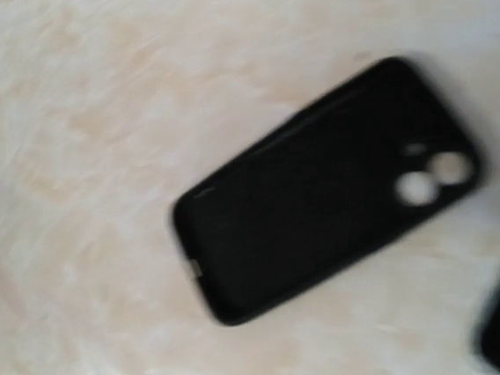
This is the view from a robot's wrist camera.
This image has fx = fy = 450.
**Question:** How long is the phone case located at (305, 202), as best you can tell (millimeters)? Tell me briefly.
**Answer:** End to end, the phone case located at (305, 202) spans about 150 millimeters.

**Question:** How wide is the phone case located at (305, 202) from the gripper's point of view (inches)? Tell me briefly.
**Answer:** Measured across, the phone case located at (305, 202) comes to 3.0 inches.

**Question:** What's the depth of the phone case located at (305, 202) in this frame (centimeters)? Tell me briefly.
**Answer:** From the lens, the phone case located at (305, 202) is about 21.6 centimeters away.

